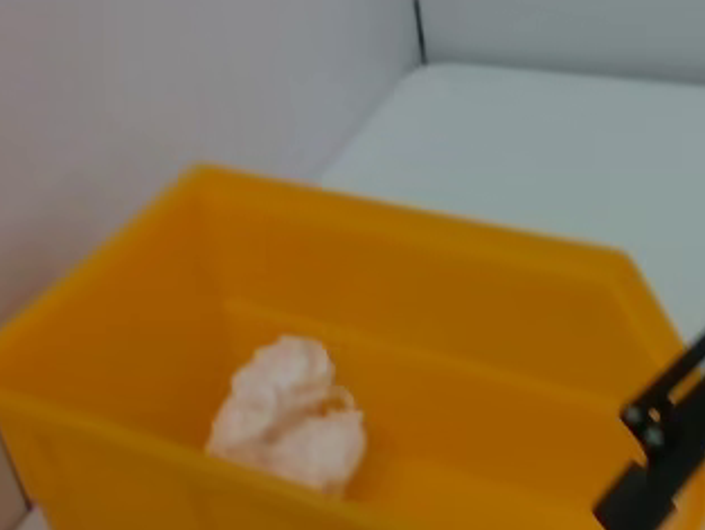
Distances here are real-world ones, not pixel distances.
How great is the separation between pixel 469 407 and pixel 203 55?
0.715 ft

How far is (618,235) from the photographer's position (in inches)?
25.95

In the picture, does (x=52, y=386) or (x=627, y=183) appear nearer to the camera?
(x=52, y=386)

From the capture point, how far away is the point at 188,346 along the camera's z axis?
535mm

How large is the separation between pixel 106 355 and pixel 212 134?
177mm

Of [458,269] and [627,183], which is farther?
[627,183]

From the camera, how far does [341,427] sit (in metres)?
0.52

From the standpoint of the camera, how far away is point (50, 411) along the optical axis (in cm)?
42.9

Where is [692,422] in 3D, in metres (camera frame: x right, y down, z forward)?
(0.079, 0.037, 0.316)

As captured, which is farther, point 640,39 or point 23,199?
point 640,39

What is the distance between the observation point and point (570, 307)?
1.524 ft

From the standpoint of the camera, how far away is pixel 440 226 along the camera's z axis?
48.1cm

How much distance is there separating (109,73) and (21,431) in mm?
179

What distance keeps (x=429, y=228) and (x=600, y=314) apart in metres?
0.07

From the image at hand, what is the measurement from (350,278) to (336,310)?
1.9cm

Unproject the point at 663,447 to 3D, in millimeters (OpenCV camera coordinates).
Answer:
(73, 43, 319)

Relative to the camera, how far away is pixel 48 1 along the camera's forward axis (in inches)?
20.87

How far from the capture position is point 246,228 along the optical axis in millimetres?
526

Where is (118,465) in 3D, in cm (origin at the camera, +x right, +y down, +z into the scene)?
(-7.2, 6.2, 43.0)

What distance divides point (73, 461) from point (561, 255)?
172 mm

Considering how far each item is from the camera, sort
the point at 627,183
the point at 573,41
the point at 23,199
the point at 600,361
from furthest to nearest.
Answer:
the point at 573,41 → the point at 627,183 → the point at 23,199 → the point at 600,361

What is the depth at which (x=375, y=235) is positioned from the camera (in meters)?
0.49

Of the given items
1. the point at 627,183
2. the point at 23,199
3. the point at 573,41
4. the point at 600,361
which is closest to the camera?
the point at 600,361
